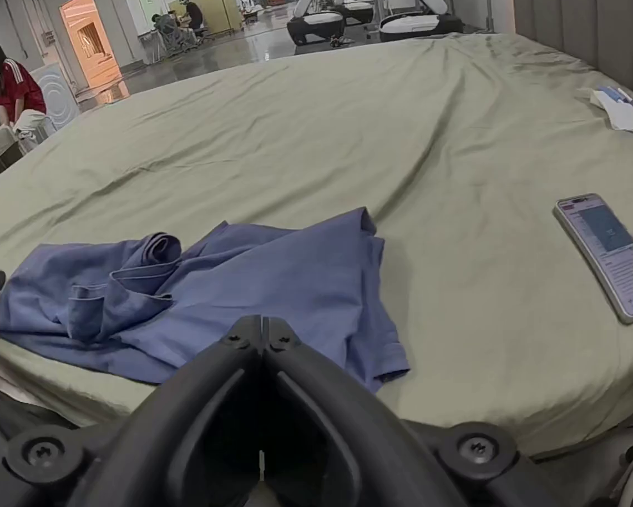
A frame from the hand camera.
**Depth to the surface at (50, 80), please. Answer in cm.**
around 183.2 cm

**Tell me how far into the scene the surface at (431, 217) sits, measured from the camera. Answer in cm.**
around 30.5 cm

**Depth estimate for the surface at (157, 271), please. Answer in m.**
around 0.260 m

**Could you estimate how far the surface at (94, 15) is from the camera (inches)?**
around 178.4 in

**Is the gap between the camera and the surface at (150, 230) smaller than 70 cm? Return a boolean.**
true

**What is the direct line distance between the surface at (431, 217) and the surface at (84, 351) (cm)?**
around 35.2 cm

